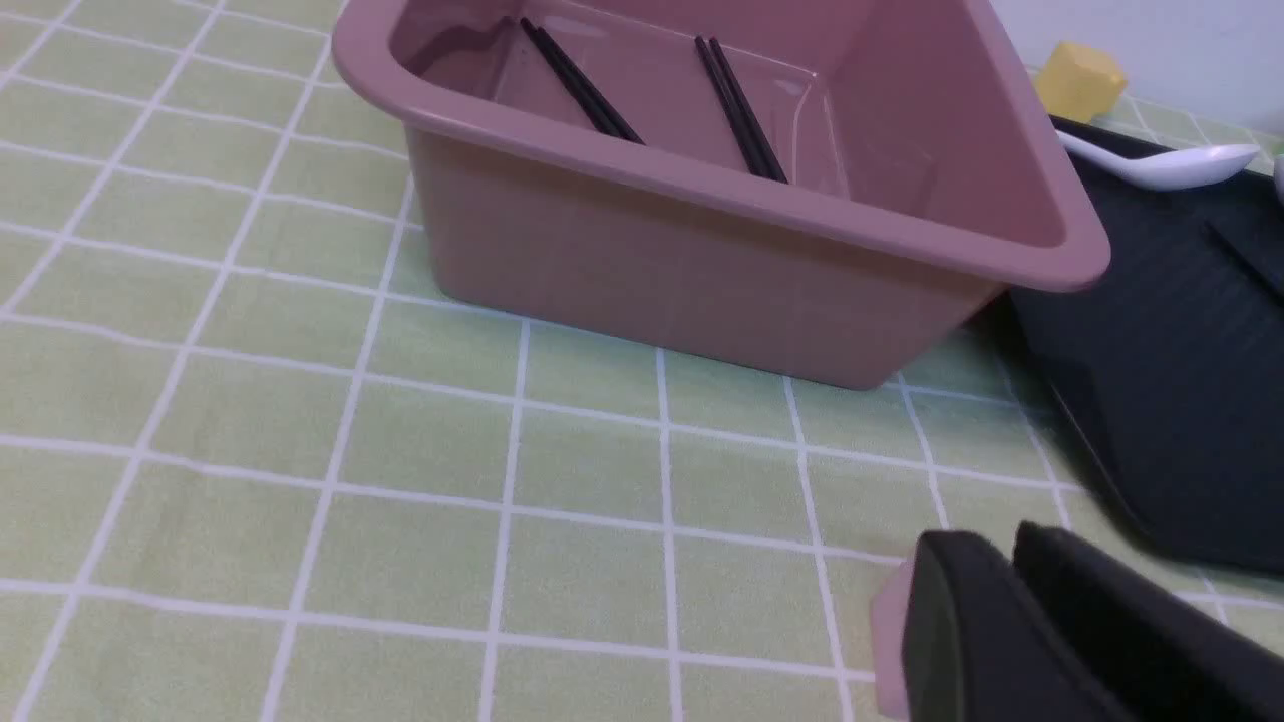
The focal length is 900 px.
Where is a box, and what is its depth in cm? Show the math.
Pixel: (701, 272)
Edge pixels: (418, 194), (1086, 194)
Apparent size = 1086 - 418 = 668 px
True size ~ 21.2 cm
Depth = focal length * true size / apparent size = 900 * 21.2 / 668 = 28.6 cm
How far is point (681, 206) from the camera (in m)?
0.254
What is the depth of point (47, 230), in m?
0.284
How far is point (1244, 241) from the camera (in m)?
0.501
